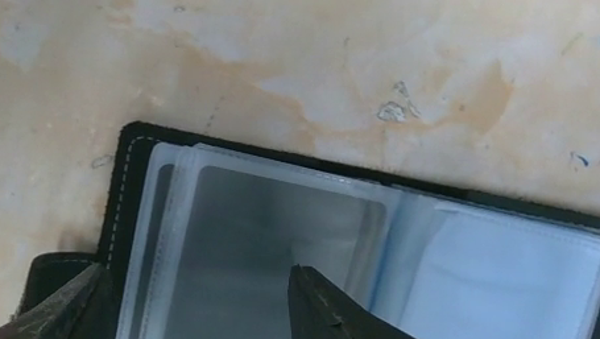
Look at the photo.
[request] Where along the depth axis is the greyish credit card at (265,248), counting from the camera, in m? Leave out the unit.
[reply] 0.162
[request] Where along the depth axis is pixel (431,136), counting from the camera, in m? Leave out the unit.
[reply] 0.175
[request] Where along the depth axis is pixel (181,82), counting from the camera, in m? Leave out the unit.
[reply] 0.163
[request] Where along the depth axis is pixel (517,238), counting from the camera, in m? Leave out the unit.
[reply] 0.169
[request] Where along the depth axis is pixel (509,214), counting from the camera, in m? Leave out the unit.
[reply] 0.170
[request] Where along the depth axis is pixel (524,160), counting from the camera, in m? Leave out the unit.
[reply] 0.179
